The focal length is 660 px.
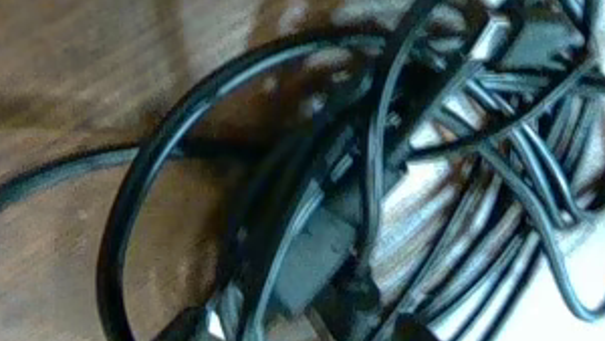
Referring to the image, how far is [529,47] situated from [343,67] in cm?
4.3

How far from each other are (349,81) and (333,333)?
0.176 feet

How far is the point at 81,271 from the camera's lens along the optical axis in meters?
0.115

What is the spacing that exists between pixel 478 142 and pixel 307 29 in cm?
5.1

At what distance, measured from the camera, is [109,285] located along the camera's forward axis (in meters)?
0.116

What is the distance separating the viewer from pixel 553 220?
17.3cm

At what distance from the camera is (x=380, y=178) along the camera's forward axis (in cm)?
12.0

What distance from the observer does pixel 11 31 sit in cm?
9.1

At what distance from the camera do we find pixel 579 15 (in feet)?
0.482

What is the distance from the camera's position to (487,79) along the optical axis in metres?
0.140

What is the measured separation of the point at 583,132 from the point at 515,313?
0.212ft

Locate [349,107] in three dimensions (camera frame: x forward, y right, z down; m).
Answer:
(0.117, 0.009, -0.011)

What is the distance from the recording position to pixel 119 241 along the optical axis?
0.370ft

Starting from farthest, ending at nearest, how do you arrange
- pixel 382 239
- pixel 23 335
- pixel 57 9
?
1. pixel 382 239
2. pixel 23 335
3. pixel 57 9

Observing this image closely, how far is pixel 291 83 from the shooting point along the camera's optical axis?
0.122 m

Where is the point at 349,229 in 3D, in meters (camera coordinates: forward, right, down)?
(0.124, 0.009, 0.011)

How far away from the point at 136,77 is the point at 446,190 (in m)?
0.087

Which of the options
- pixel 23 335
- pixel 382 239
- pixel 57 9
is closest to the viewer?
pixel 57 9

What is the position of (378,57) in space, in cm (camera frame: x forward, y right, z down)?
(11.8, 1.4, -2.1)

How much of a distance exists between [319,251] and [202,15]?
0.049m

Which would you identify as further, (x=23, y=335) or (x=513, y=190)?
(x=513, y=190)

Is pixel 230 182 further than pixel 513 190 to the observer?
No

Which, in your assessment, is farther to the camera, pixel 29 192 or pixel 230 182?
pixel 230 182
